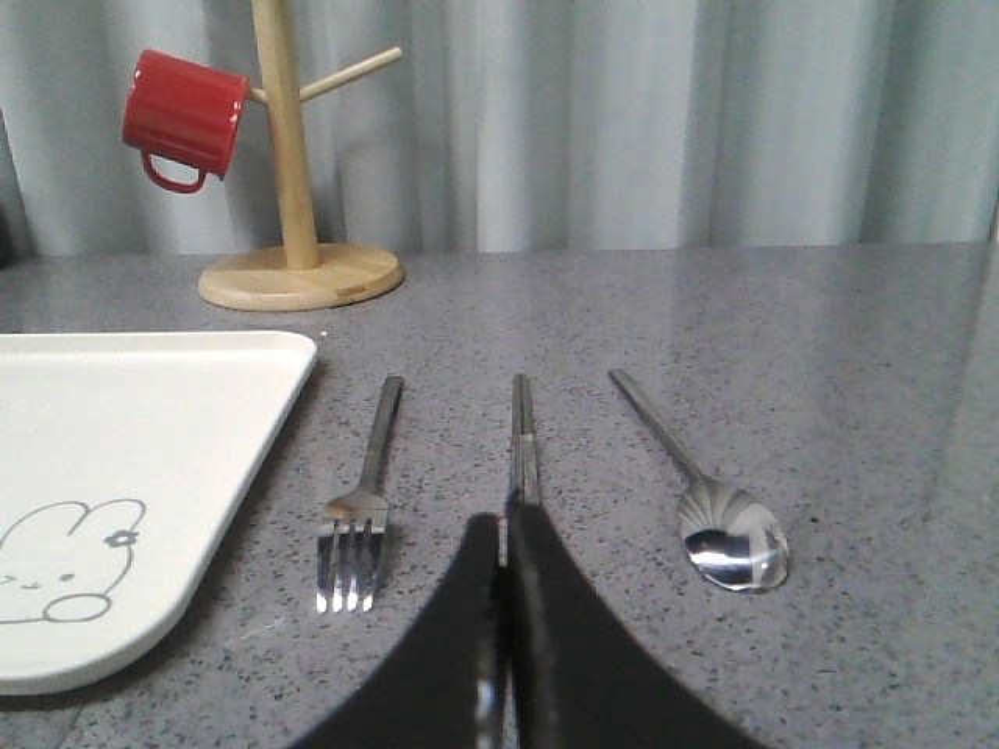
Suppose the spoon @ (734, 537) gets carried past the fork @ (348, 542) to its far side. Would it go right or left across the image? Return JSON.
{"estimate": "left"}
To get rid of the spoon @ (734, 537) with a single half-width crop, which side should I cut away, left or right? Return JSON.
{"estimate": "right"}
